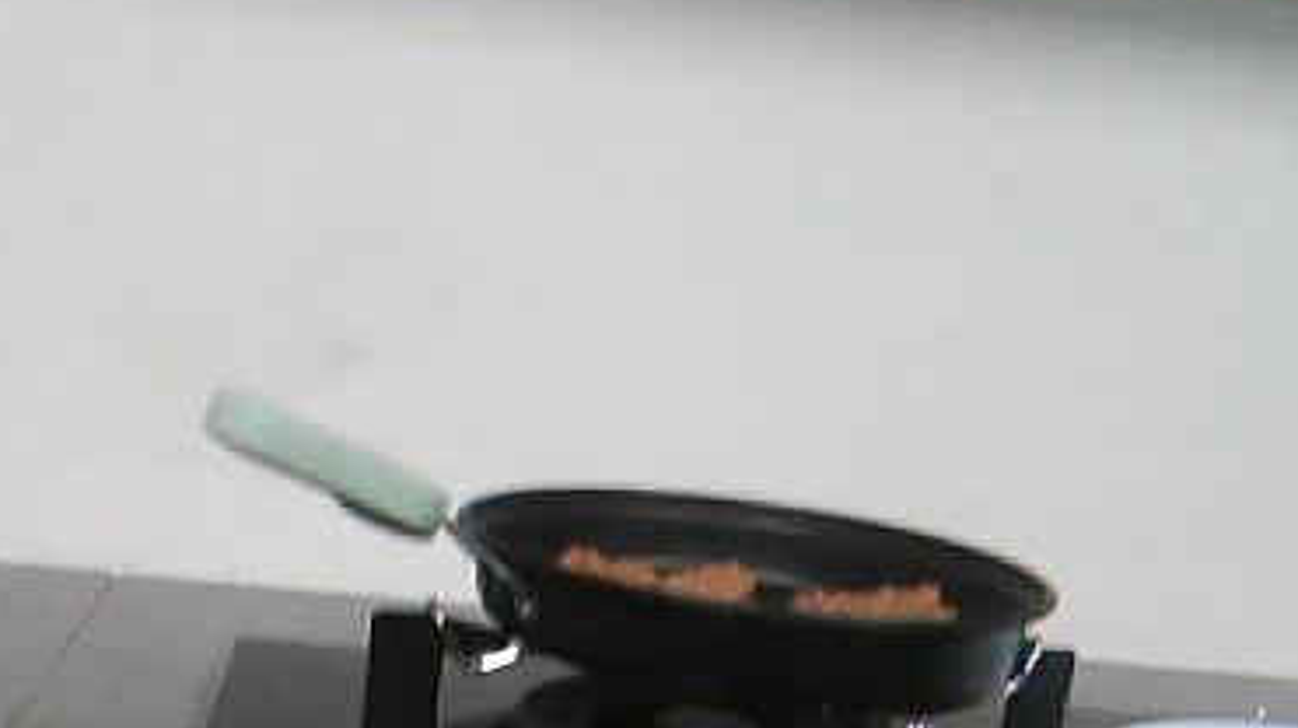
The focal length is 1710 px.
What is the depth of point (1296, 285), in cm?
74.8
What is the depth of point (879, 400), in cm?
75.2
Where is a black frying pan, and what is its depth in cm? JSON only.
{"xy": [767, 649], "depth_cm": 40.1}
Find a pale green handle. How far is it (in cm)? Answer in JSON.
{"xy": [246, 421], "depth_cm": 39.8}
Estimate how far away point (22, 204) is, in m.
0.702
